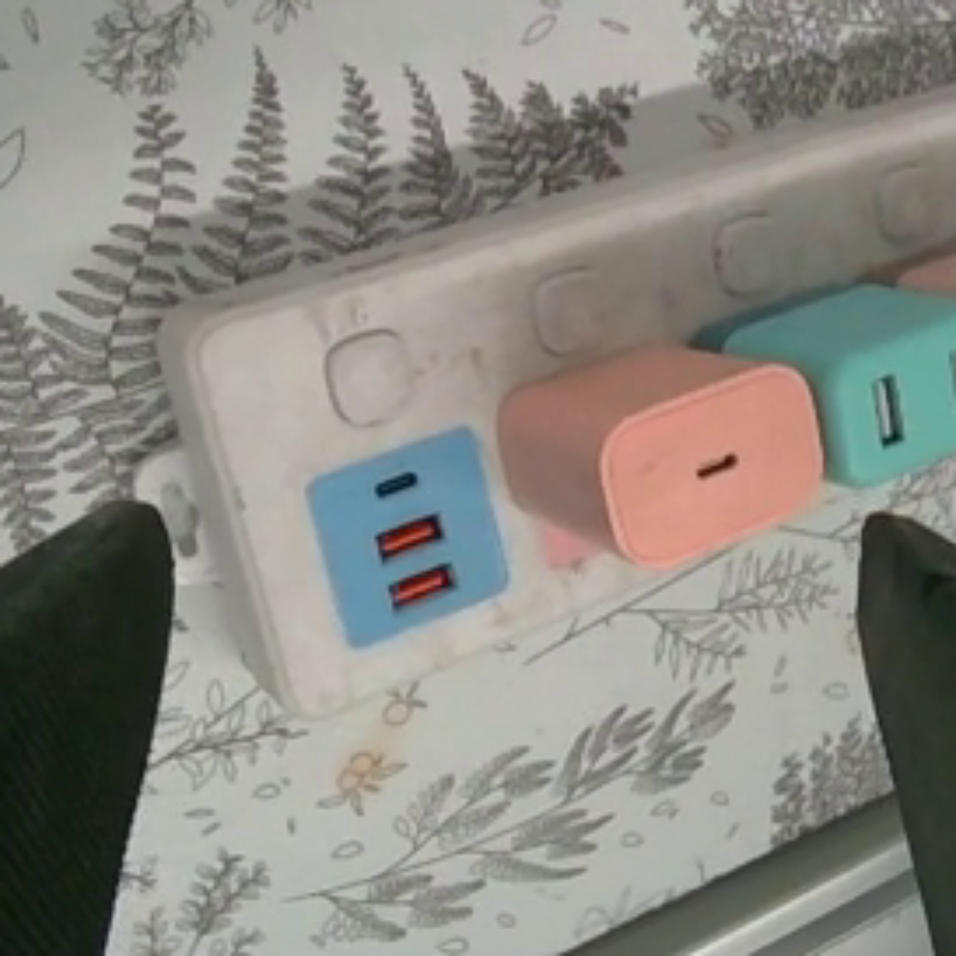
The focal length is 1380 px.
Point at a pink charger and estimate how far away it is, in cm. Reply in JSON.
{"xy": [663, 449], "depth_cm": 22.6}
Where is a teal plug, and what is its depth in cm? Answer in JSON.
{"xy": [905, 369], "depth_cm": 24.0}
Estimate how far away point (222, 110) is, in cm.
26.0
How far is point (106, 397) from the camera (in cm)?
25.7
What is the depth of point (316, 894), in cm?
28.8
